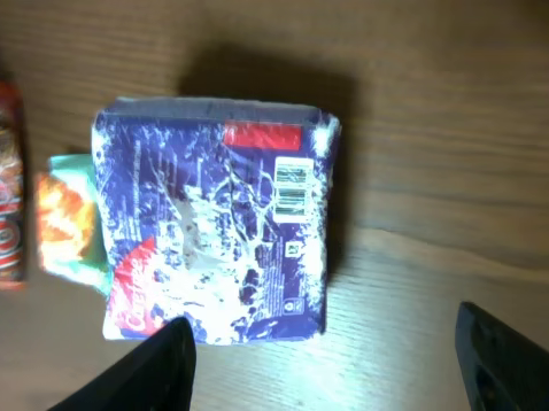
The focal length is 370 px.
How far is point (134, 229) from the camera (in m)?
0.184
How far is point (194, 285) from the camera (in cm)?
19.3
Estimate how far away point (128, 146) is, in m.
0.176
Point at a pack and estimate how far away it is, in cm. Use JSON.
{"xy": [216, 222], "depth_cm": 18.7}
